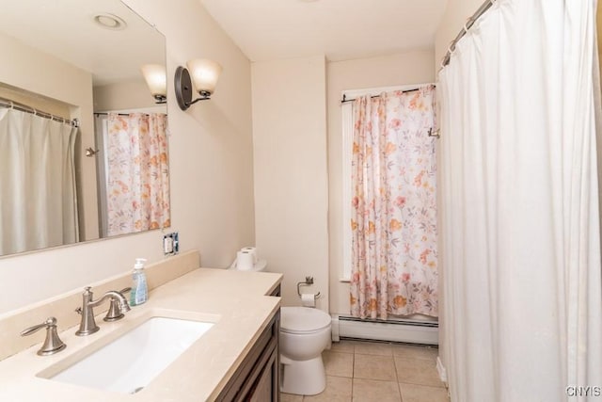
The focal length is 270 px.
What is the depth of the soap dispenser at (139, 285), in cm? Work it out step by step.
Edge pixels: (140, 258), (138, 305)
Actual size ~ 18.5 cm
Size in pixels = sqrt((140 - 138)**2 + (305 - 258)**2) = 47 px
Distance = focal length * actual size / size in pixels = 270 * 18.5 / 47 = 106.3 cm
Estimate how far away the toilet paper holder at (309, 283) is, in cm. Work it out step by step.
Edge pixels: (296, 292), (319, 292)
Actual size ~ 20.4 cm
Size in pixels = 319 - 296 = 23 px
Distance = focal length * actual size / size in pixels = 270 * 20.4 / 23 = 239.5 cm
